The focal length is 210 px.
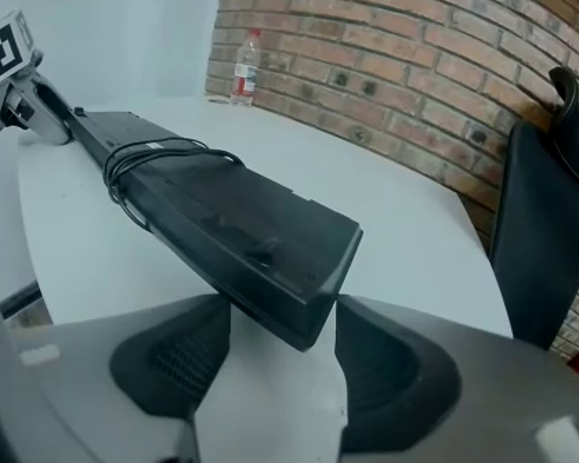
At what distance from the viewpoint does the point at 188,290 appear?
4.96 inches

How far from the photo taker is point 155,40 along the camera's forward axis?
0.400 metres

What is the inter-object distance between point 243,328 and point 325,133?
518mm

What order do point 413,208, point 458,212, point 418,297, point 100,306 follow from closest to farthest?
1. point 100,306
2. point 418,297
3. point 413,208
4. point 458,212

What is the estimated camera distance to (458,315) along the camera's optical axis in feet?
0.521

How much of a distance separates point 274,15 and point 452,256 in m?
0.708

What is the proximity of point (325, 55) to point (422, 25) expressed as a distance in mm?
249

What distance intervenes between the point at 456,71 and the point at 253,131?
47.7 centimetres

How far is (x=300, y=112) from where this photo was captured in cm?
53.0

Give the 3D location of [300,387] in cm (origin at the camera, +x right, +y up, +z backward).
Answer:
(0.6, -8.4, -10.2)

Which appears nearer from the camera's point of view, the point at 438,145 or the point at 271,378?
the point at 271,378

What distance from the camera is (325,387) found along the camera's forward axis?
0.104 metres

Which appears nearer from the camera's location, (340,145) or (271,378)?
(271,378)

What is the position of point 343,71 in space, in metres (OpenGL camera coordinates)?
(0.140, 0.394, -0.422)

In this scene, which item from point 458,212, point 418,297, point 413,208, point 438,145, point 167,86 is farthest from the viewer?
point 167,86

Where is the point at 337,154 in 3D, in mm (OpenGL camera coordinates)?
(100, 156, -403)

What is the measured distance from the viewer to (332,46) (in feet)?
1.309

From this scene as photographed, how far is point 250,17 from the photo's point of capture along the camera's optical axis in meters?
0.431

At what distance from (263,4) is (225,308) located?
755 millimetres

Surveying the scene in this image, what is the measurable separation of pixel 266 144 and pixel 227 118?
6.41 inches

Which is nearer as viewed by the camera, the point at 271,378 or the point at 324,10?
the point at 271,378

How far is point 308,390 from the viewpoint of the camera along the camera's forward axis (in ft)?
0.334

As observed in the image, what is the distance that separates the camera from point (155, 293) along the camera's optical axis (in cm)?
11.7
